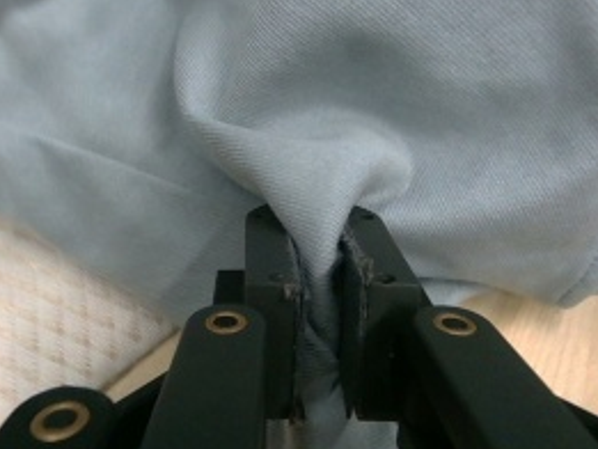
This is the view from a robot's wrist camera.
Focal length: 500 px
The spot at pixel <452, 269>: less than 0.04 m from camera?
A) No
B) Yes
A) No
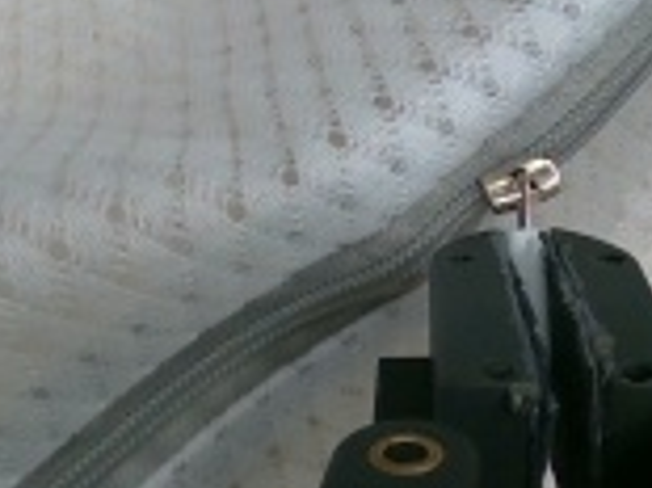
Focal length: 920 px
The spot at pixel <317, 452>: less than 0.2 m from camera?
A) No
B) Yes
B) Yes
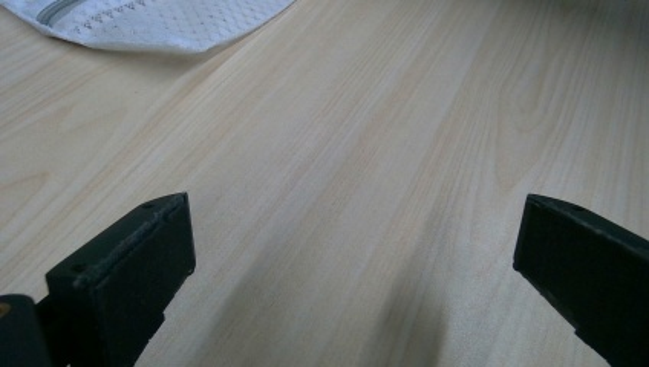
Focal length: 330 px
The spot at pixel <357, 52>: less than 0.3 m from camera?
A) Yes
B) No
A) Yes
